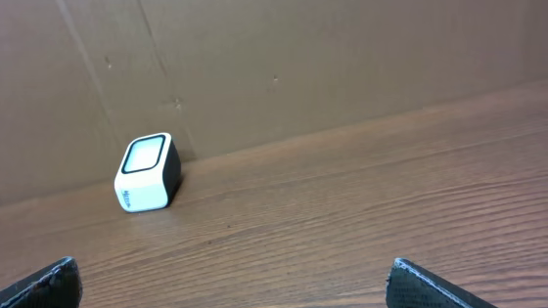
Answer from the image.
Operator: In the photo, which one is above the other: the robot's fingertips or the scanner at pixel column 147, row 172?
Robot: In the photo, the scanner at pixel column 147, row 172 is above the robot's fingertips.
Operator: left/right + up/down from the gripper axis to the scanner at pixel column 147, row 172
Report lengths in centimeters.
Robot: You'd move 13.9 cm left and 16.2 cm down.
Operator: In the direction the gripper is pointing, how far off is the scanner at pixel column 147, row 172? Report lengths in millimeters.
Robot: 384 mm more.
